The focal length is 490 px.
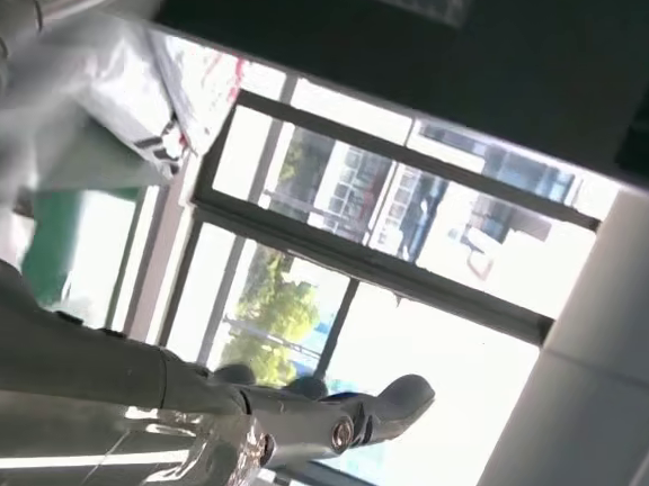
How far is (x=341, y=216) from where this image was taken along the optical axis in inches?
99.57

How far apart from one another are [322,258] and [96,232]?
1.88m

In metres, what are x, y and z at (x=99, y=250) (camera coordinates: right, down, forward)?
(-0.331, 0.011, 0.704)

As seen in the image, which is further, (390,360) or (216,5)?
(390,360)

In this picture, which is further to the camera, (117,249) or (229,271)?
(229,271)

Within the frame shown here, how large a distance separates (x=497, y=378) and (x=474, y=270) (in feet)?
1.98

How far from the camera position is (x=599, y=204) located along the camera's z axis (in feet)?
7.97

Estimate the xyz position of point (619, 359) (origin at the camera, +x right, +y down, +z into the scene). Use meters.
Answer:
(1.487, 0.590, 2.446)

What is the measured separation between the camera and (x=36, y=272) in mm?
570

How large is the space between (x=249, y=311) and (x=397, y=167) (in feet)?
3.60

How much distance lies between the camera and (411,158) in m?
2.46

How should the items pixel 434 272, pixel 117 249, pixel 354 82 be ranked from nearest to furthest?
pixel 354 82, pixel 117 249, pixel 434 272

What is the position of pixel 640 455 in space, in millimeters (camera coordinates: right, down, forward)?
(1638, 1102, 2490)

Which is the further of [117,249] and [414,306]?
[414,306]

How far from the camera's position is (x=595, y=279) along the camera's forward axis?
2.40 metres

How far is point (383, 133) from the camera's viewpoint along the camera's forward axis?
2479 millimetres

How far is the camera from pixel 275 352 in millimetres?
2651

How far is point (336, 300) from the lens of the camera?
8.486 feet

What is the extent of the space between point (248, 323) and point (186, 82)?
2.25 m

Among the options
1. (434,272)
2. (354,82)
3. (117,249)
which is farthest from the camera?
(434,272)

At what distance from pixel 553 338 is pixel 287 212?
59.46 inches

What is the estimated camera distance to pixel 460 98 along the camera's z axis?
10.91 inches

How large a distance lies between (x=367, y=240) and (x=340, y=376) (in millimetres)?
766
